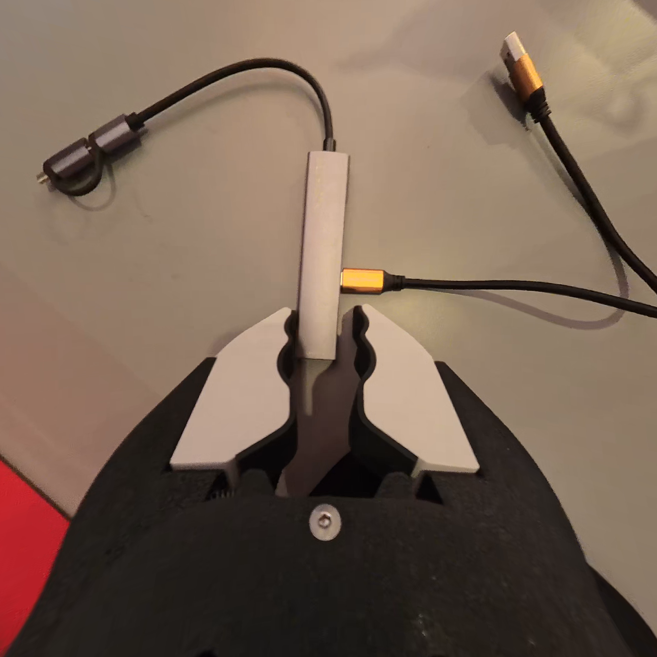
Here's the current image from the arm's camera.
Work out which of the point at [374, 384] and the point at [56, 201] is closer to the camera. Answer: the point at [374, 384]
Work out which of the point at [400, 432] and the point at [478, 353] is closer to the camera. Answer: the point at [400, 432]
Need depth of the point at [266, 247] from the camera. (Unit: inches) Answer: about 5.9 inches
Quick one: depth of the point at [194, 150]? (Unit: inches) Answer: about 6.0 inches
